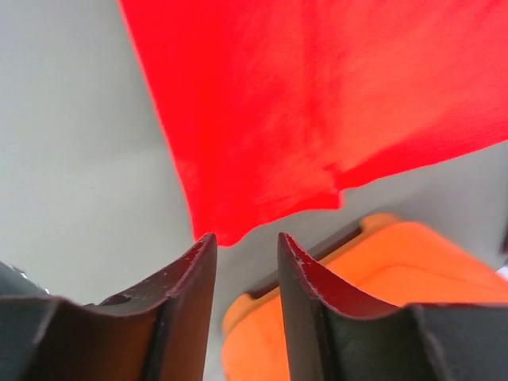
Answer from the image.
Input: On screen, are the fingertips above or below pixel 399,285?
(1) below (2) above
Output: (2) above
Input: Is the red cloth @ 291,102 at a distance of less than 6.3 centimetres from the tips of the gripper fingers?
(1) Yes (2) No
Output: (2) No
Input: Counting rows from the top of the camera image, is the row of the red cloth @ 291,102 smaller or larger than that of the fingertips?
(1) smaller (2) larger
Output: (1) smaller
